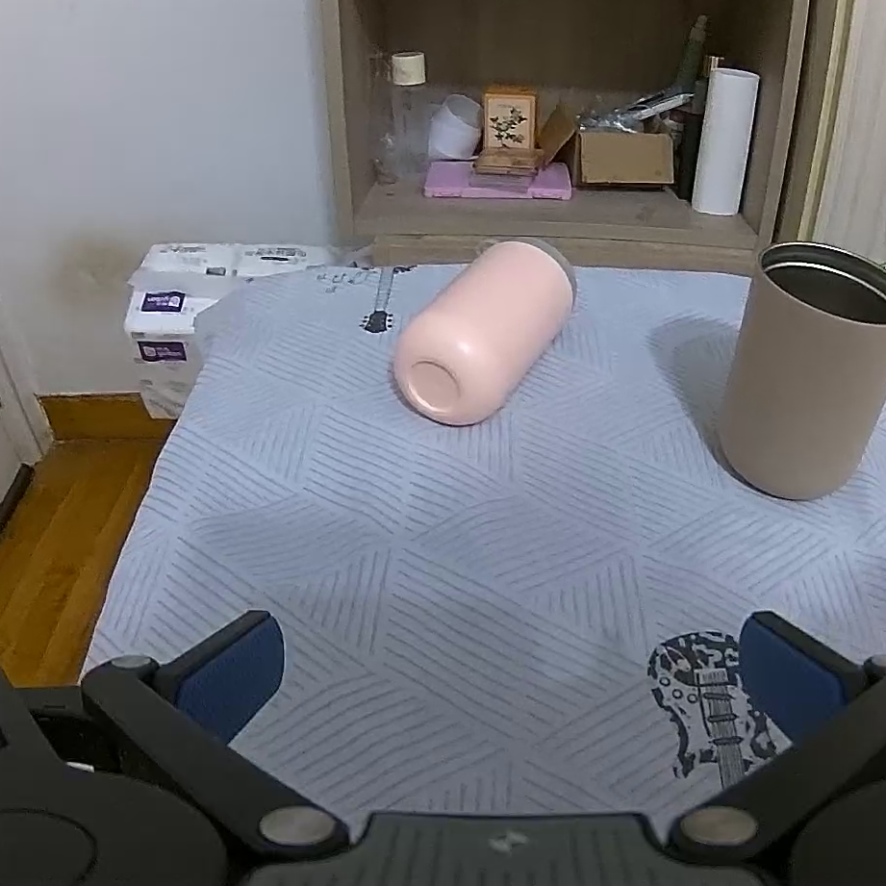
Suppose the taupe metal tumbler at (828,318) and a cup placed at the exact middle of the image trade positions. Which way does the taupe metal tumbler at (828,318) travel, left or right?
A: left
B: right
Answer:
A
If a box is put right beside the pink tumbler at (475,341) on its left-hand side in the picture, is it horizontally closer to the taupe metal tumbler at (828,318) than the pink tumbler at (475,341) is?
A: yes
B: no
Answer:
B
